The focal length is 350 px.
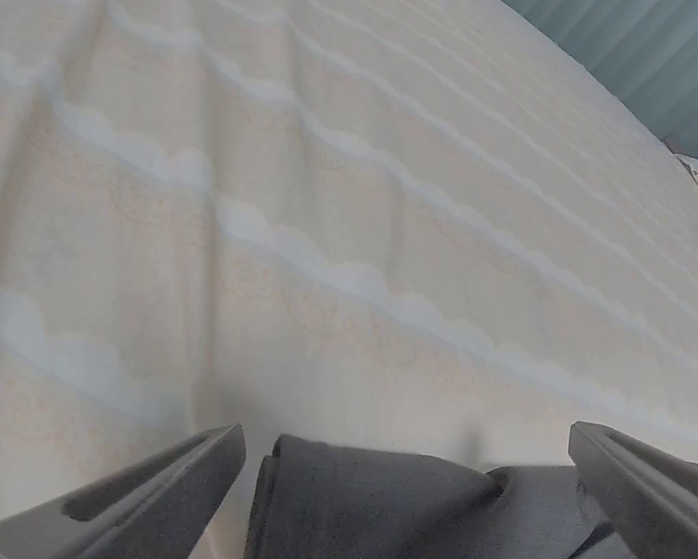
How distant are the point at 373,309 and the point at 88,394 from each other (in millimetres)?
101

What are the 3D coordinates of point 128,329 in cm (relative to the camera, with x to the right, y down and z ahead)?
(-6.8, 1.6, 10.2)

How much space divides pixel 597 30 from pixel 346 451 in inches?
63.51

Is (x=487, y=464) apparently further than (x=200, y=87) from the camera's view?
No

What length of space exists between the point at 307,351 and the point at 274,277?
0.095 ft

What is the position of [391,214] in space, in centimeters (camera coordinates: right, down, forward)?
(2.0, -3.2, 16.9)

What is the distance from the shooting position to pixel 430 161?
0.670 feet

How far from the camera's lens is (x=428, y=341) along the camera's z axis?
14.4 cm

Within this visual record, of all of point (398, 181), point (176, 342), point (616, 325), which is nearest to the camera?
point (176, 342)

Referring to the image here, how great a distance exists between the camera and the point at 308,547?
88 mm

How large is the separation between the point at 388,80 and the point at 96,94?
18.4 cm

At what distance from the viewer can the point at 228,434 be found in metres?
0.090

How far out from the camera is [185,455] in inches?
2.99

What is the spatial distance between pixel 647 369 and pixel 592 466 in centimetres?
19.9

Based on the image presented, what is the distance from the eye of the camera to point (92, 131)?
0.124 meters

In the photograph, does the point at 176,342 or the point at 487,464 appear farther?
the point at 487,464

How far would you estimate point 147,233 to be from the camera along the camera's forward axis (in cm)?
11.7

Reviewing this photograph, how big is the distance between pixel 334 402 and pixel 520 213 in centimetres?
18.1

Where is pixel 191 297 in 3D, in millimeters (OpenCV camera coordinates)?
(-52, 6, 114)

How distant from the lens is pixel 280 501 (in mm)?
92

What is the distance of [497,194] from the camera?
0.219 meters

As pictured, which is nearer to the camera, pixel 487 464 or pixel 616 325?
pixel 487 464

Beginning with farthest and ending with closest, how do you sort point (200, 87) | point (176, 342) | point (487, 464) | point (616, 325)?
point (616, 325) → point (200, 87) → point (487, 464) → point (176, 342)
